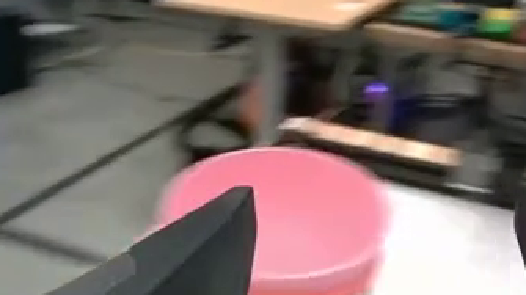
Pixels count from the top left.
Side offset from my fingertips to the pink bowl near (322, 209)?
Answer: For the pink bowl near (322, 209): 23 mm to the left.
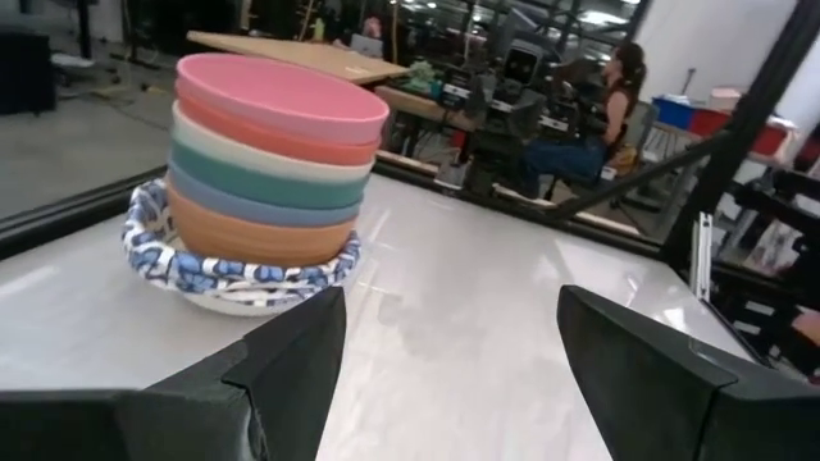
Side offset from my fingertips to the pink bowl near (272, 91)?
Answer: For the pink bowl near (272, 91): 119 mm to the left.
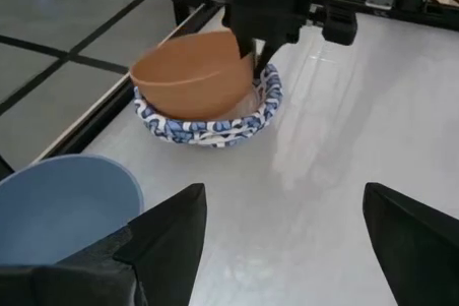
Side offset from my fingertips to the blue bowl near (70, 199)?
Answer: For the blue bowl near (70, 199): 203 mm to the left.
